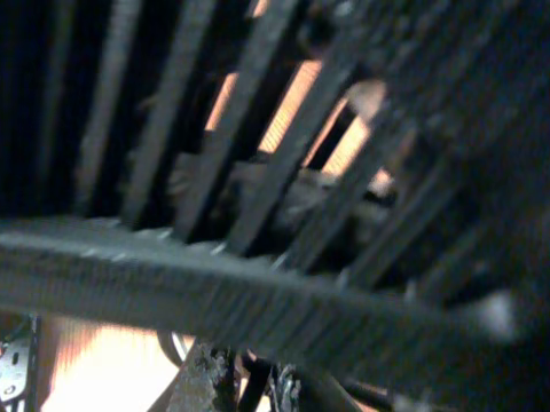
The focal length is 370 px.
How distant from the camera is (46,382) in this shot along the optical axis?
39.9 cm

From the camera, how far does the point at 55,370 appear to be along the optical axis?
40.8cm

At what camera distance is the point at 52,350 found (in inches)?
16.77

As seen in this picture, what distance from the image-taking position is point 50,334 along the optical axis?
1.447ft

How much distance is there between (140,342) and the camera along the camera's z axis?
0.43m

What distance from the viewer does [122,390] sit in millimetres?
388

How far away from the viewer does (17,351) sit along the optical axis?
15.74 inches

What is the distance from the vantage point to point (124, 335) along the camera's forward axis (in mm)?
434

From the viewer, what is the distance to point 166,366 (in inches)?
15.90
